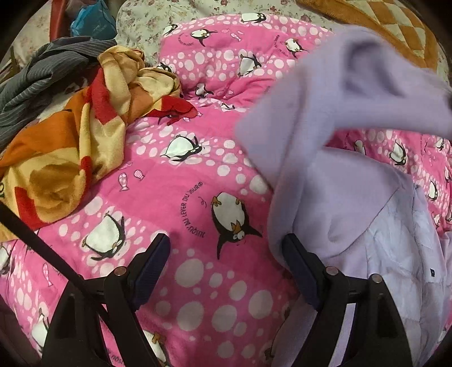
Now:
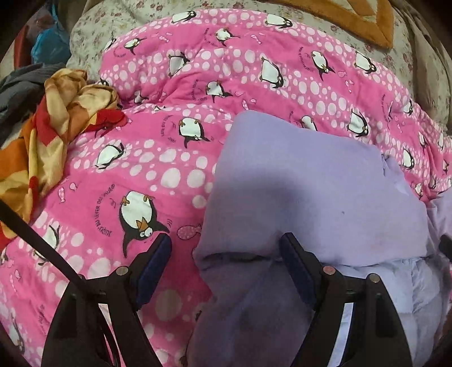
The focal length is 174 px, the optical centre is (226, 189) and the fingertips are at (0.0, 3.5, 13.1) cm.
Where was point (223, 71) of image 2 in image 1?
[294, 83]
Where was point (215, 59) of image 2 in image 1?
[288, 69]
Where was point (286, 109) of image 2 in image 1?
[344, 131]
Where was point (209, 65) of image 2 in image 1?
[282, 74]
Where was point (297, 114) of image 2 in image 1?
[352, 137]
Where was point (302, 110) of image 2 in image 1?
[357, 134]
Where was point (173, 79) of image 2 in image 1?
[243, 80]
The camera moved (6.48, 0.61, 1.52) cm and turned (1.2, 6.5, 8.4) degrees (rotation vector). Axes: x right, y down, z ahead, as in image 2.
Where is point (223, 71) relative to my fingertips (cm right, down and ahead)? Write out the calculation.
Same point in image 1: (294, 83)
Lens distortion: too large to triangulate
Depth ≈ 24.0 cm
Right of the camera ≈ -0.4 cm
Down from the camera ≈ -19.4 cm
From the fingertips = (right, down, depth) − fingertips = (-0.4, -19.4, 24.0) − (0.0, 3.5, 13.1) = (-0.4, -22.9, 10.9) cm
Between the fingers? no
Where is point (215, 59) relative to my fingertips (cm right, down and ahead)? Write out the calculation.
Same point in image 1: (288, 69)
Lens distortion: too large to triangulate
Depth ≈ 22.6 cm
Right of the camera ≈ -1.7 cm
Down from the camera ≈ -21.3 cm
From the fingertips = (right, down, depth) − fingertips = (-1.7, -21.3, 22.6) − (0.0, 3.5, 13.1) = (-1.7, -24.8, 9.5) cm
Between the fingers? no
